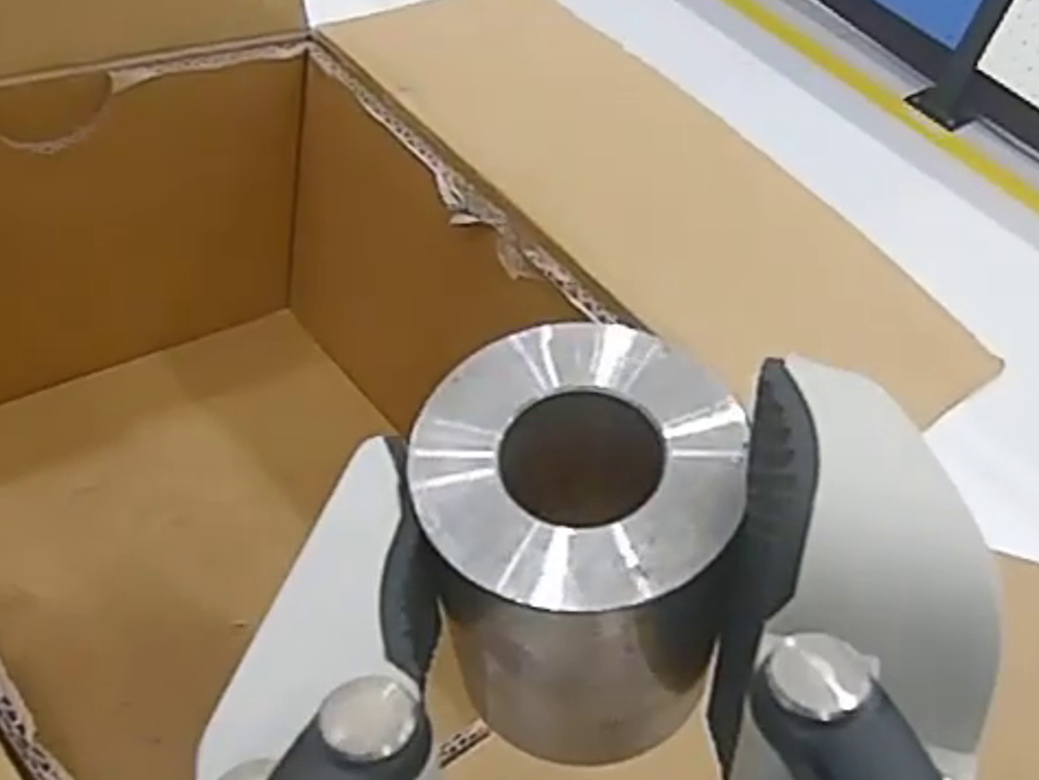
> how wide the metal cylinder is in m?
0.030 meters
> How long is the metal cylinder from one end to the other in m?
0.053 meters
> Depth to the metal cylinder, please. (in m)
0.123 meters
